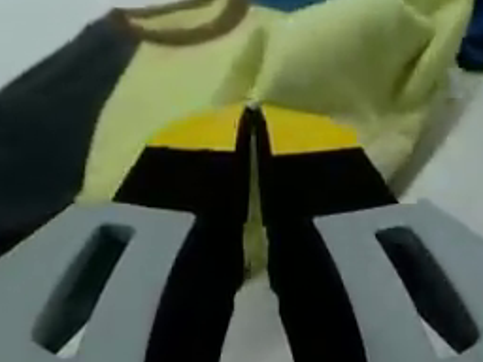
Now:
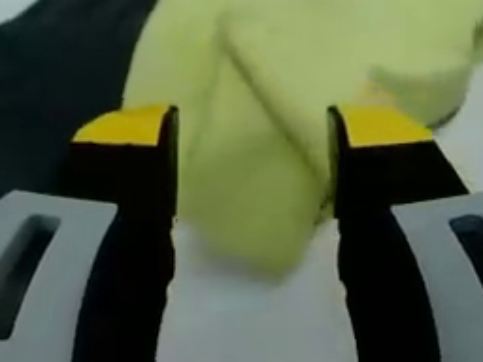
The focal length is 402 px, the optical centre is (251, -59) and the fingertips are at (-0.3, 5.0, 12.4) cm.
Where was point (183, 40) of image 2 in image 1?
[139, 118]
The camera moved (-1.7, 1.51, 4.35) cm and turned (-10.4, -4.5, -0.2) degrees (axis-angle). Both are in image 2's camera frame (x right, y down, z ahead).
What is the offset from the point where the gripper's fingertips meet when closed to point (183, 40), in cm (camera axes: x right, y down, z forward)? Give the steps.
Same point in image 1: (139, 118)
Lens distortion: too large to triangulate
Depth by eye ≈ 21.5 cm
Right of the camera ≈ -3.7 cm
Down from the camera ≈ 5.5 cm
From the fingertips = (right, down, depth) - fingertips = (-3.7, 5.5, 21.5) - (-0.3, 5.0, 12.4) = (-3.4, 0.5, 9.1) cm
Is that point where the fingertips would close? no
